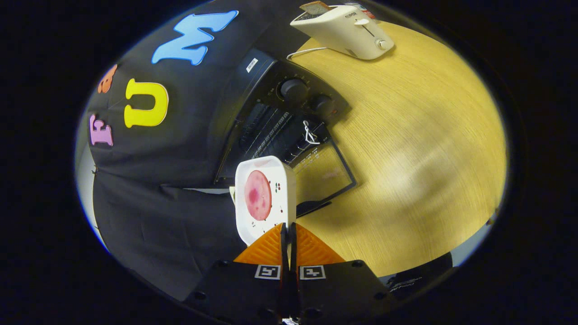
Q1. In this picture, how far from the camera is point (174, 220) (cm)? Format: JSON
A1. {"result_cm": 58.1}

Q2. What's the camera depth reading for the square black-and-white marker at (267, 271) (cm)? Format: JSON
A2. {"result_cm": 6.1}

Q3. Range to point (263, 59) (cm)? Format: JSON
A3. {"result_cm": 15.3}

